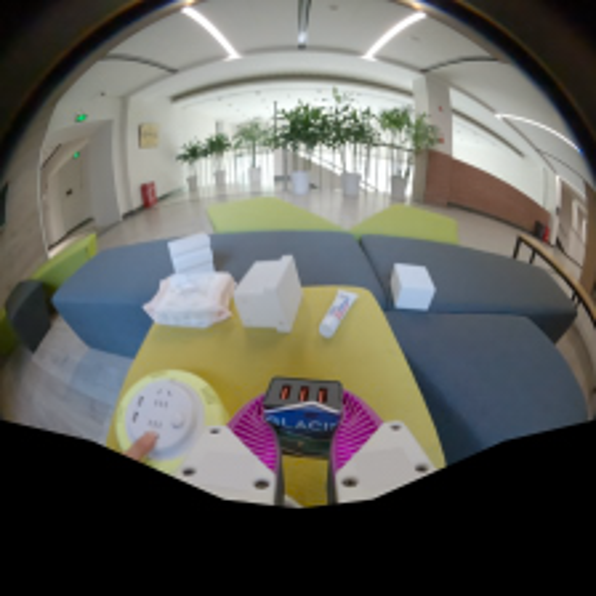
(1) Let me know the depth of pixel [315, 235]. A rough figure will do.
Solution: Around 83 cm
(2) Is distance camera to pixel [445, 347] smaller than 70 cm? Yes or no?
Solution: Yes
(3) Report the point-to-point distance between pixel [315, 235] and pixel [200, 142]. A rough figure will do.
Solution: Around 627 cm
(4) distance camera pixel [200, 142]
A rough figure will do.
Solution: Around 484 cm
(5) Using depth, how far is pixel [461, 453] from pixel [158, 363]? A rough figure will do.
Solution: Around 52 cm
